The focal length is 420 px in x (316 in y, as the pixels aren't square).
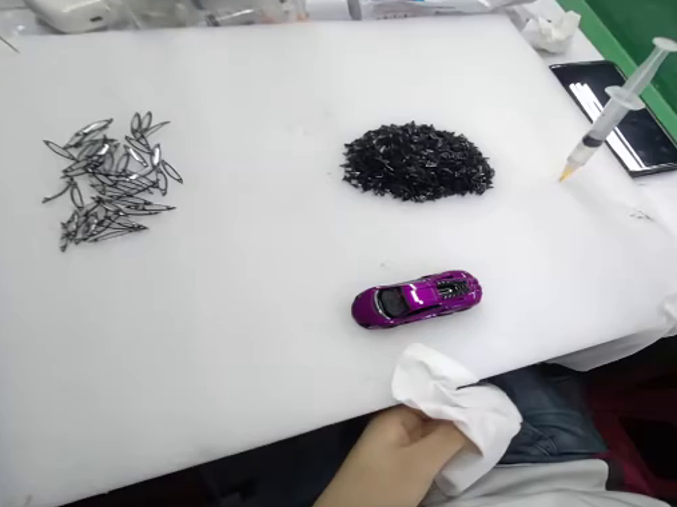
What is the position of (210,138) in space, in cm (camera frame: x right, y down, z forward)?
(-7.7, -9.8, 32.6)

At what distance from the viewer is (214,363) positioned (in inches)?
9.39

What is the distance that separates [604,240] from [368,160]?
0.17m

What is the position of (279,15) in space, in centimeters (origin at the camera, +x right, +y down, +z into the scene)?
(-4.0, -25.8, 40.8)

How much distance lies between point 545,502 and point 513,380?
0.488 ft

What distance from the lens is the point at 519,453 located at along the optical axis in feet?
1.00

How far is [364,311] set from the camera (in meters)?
0.24

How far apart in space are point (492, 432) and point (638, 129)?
1.082 feet

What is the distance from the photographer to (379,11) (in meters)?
0.39

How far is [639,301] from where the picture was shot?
0.23 meters

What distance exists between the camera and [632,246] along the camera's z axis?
25.1 centimetres

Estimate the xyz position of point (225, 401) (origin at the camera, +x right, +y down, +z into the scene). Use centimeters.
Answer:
(-5.5, 10.1, 22.7)

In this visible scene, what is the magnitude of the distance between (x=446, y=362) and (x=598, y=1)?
559 millimetres

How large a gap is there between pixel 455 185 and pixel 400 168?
0.129ft

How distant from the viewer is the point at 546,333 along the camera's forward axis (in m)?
0.23

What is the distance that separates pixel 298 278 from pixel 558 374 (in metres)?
0.95

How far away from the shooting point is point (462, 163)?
29.0 cm

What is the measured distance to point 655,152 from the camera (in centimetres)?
30.2
